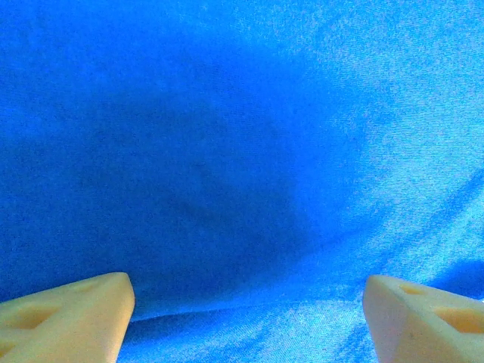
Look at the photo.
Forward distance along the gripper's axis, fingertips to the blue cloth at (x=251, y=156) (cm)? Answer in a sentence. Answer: Only counting the approach direction, the blue cloth is forward of the fingertip plane by 2.4 cm.
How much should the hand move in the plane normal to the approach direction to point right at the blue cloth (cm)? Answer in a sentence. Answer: Relative to where the gripper currently aims, the blue cloth lies 0.1 cm right and 3.5 cm up.
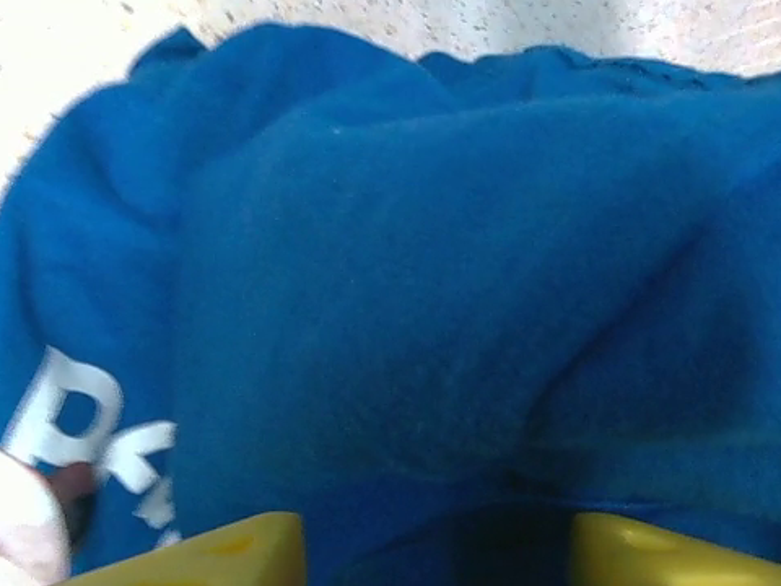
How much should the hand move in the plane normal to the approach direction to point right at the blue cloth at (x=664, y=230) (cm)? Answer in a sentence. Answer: Relative to where the gripper currently aims, the blue cloth lies 2.2 cm right and 5.1 cm up.
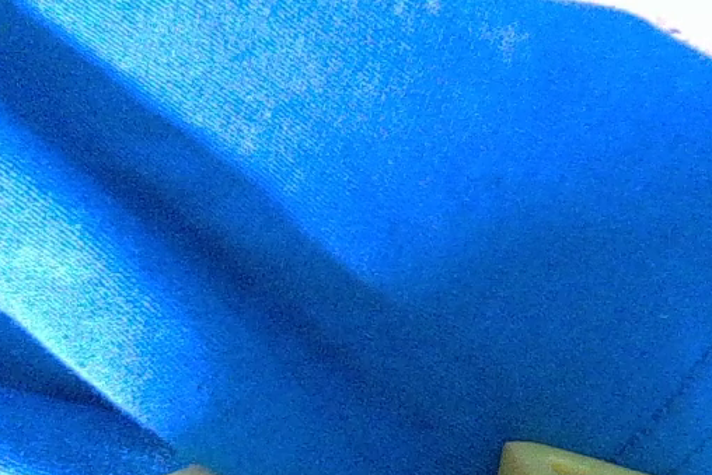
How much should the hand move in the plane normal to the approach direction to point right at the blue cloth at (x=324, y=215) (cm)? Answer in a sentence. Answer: Relative to where the gripper currently aims, the blue cloth lies 1.1 cm left and 4.3 cm up.
